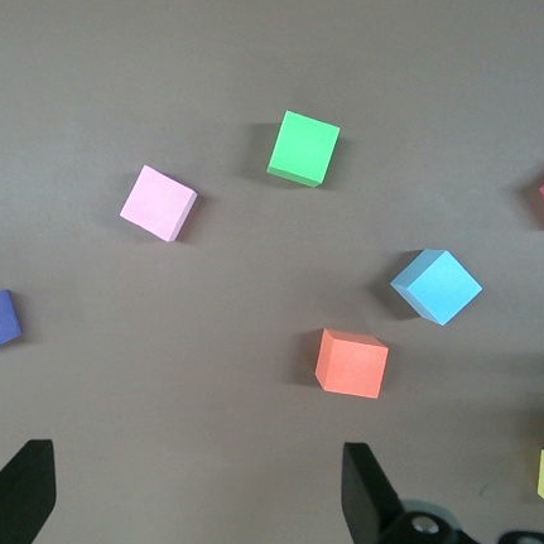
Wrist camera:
If you trim the photo inward from its right edge, which gets cut off first, the pink cube near <158, 203> or the green block near <307, 140>?
Answer: The green block
Were the orange block near <352, 359> and the pink cube near <158, 203> swapped, would the camera then see the pink cube near <158, 203> to the left or right of the orange block near <352, 359>?
Answer: Right
Does nudging the blue cube near <436, 285> on its right side, as the camera sees it, move it farther or closer, relative to the orange block near <352, 359>?
Answer: Closer
A curtain drawn across the picture starting from the right side would cover which first, the blue cube near <436, 285> or the green block near <307, 140>?
Answer: The blue cube
